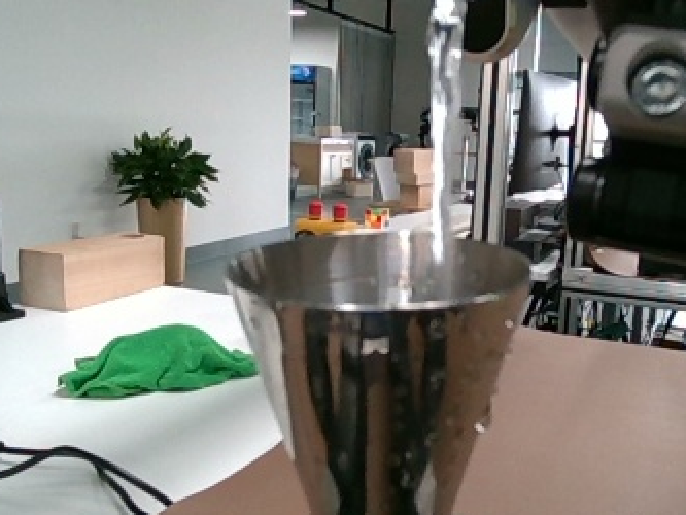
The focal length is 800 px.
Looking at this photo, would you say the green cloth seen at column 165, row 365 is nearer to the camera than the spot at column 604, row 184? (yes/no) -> No.
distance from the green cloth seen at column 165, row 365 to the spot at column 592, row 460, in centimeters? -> 49.7 cm.
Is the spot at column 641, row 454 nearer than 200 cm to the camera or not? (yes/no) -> Yes.
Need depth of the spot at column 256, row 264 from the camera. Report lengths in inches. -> 4.9 in.
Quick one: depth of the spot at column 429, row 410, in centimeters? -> 10.4 cm.
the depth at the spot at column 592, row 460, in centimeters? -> 74.2 cm.
